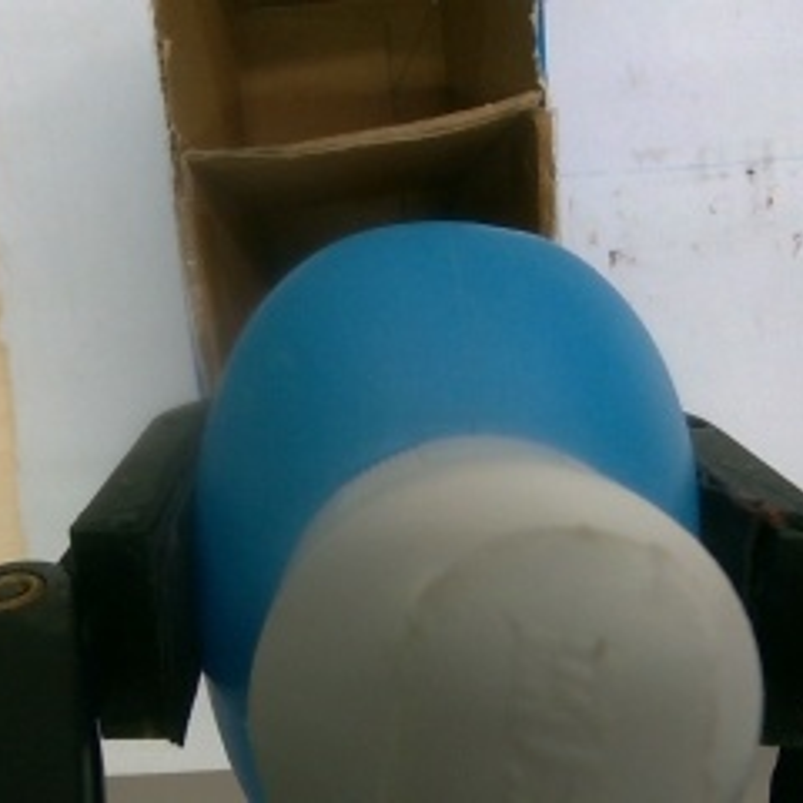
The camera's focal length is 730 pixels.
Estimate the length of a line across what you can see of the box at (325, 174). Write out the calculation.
Physical size ≈ 9.7 cm
Endpoints: (178, 192), (550, 149)
Size in pixels = sqrt((550 - 178)^2 + (192 - 149)^2) = 374 px
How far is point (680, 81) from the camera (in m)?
0.339
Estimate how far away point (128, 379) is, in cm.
36.5
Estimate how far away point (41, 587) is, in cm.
6.9
